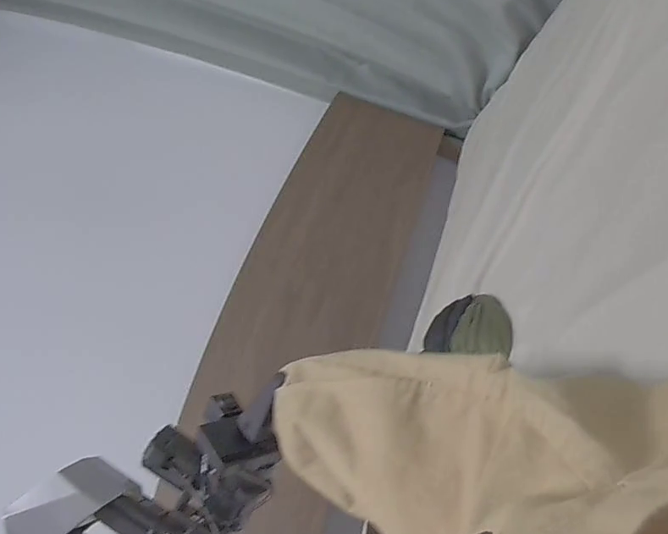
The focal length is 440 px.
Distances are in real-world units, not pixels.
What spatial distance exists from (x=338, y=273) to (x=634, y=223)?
938mm

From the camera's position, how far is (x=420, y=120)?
1.477 metres

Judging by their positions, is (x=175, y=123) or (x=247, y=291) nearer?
(x=247, y=291)

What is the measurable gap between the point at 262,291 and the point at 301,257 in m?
0.140

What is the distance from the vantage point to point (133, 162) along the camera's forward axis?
4.595 feet

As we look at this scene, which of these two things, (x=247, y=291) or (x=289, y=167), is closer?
(x=247, y=291)

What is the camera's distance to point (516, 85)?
102.1 centimetres

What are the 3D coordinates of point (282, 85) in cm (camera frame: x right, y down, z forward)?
(-20.5, -63.3, 156.3)

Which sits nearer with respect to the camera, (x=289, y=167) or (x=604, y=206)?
(x=604, y=206)

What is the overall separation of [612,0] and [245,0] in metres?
1.121

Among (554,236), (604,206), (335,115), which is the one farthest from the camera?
(335,115)

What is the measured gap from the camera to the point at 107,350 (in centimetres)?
114.8

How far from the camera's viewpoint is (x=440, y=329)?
0.677m

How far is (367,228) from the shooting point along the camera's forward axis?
1287mm

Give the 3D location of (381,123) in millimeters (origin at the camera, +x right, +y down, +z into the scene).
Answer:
(141, -477, 1460)

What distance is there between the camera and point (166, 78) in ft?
5.122

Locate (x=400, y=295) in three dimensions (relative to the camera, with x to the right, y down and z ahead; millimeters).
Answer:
(181, 78, 1215)

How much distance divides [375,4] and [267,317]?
92.3 centimetres

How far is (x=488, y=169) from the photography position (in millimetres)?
956

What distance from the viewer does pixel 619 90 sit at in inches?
17.14

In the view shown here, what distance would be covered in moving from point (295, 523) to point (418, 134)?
1207 mm

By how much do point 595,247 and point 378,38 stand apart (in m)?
1.156

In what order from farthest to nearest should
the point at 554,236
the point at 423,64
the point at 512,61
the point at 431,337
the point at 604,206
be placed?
the point at 423,64 > the point at 512,61 > the point at 431,337 > the point at 554,236 > the point at 604,206
